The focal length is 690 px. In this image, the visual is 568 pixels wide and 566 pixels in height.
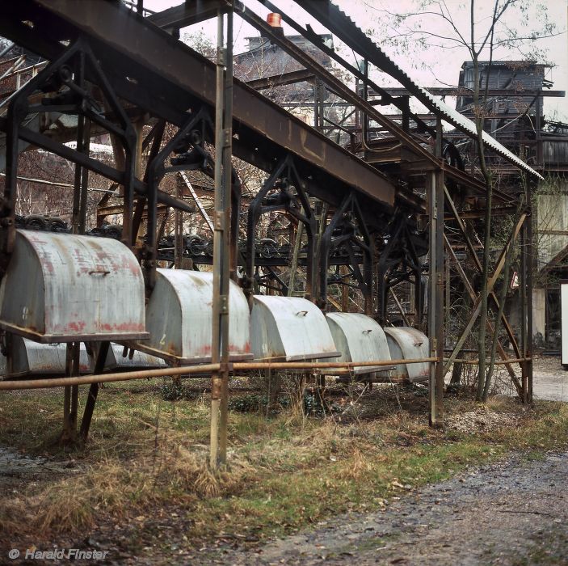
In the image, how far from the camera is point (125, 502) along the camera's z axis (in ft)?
17.0

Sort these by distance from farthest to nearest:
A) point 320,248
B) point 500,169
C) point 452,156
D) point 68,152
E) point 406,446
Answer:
point 500,169
point 452,156
point 320,248
point 406,446
point 68,152

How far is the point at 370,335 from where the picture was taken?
1066cm

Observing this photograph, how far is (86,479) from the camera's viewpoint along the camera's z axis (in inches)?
221

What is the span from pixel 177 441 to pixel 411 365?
5.04 metres

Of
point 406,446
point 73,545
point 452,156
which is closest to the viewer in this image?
point 73,545

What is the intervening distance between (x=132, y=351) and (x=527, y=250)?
9.18 meters

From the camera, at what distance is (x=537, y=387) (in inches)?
680

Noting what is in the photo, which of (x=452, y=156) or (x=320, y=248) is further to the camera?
(x=452, y=156)

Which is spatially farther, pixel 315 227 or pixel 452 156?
pixel 452 156

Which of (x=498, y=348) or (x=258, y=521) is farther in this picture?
(x=498, y=348)

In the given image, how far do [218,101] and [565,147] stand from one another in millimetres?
26415

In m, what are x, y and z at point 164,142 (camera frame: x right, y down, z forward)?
(-3.70, -4.34, 21.45)

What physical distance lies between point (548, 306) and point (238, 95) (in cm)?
2260

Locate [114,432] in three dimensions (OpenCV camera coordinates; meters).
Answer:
(-2.09, 1.85, 8.55)

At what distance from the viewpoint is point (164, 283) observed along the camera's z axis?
673 centimetres

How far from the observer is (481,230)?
59.0ft

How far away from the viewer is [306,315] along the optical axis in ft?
29.1

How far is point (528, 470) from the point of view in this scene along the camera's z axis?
7645mm

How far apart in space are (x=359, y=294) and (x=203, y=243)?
30.4 ft

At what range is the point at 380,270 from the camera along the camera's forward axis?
39.0 feet

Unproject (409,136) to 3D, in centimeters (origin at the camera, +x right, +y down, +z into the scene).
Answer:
(189, -221, 1045)

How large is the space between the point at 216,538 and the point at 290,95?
2393 cm
